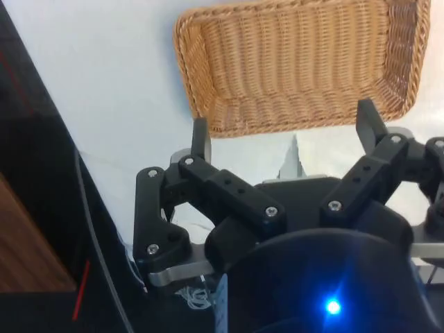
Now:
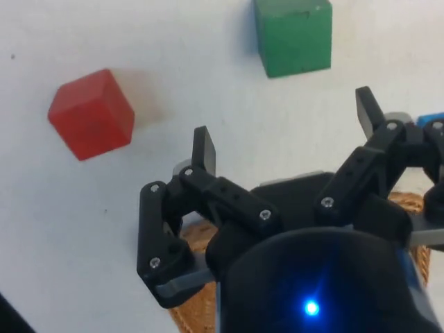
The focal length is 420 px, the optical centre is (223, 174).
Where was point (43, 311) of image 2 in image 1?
[71, 93]
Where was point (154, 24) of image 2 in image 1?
out of view
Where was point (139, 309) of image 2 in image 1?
[155, 107]
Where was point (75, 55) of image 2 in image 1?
out of view
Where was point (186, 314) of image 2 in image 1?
[198, 97]
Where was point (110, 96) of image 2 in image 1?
out of view
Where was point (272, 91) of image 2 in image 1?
out of view
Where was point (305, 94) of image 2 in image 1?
out of view
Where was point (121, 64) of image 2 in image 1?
out of view
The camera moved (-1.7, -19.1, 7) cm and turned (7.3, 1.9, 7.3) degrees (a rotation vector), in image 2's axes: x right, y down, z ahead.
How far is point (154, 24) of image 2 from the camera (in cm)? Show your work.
Match in image 1: out of view, so can't triangulate
Depth ~ 34.4 cm
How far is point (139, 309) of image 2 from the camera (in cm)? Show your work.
Match in image 1: (155, 107)
Lens distortion: small
Without the rotation = (155, 107) rotated by (-7.3, -1.9, -7.3) degrees = (137, 171)
Shift in y = 171 - 309 = -138 px
Pixels from centre = 171 - 174 = -3 px
Depth = (focal length * move down - pixels from centre * move ahead) / shift = (420 * (-19.1) - (-3) * 7) / (-138) = (-8022 - (-21)) / (-138) = -8001 / (-138) = 58.0 cm
